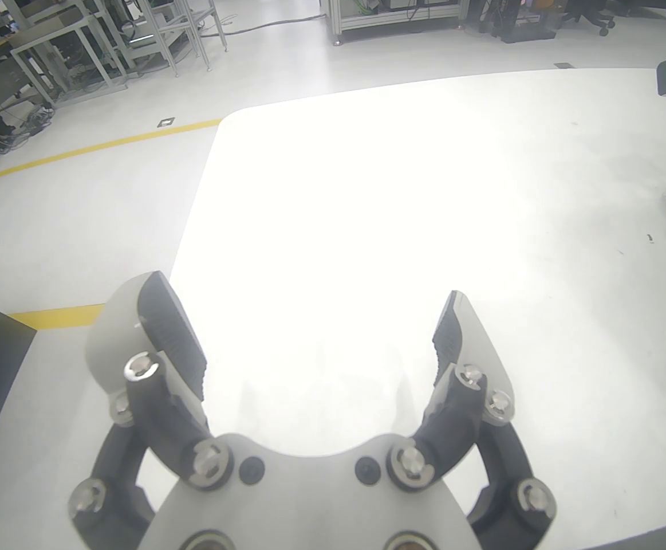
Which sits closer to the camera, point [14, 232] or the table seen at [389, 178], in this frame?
the table seen at [389, 178]

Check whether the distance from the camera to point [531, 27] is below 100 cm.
no

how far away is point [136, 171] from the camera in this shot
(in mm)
about 1774 mm

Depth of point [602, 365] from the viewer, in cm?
about 19.6 cm

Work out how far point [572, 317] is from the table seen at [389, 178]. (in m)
about 0.231 m

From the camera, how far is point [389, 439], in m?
about 0.064 m

